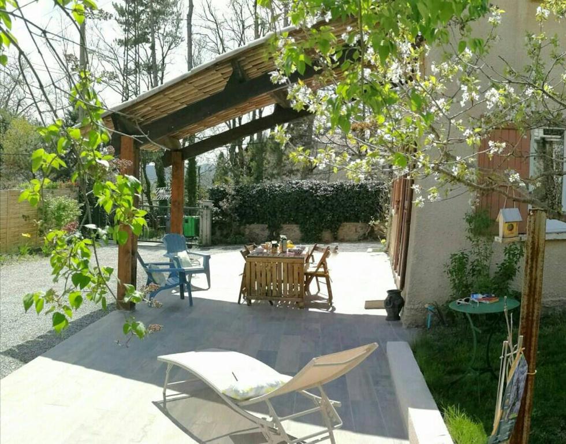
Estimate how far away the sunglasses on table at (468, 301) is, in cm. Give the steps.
Edges: (455, 301), (478, 301)
True size ≈ 19.4 cm
Size in the image = 478 - 455 = 23 px
Focal length ≈ 580 px
Distance = focal length * true size / size in the image = 580 * 19.4 / 23 = 489.2 cm
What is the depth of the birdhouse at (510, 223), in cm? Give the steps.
Edges: (509, 207), (509, 238)
True size ≈ 24.1 cm
Size in the image = 238 - 207 = 31 px
Distance = focal length * true size / size in the image = 580 * 24.1 / 31 = 450.9 cm
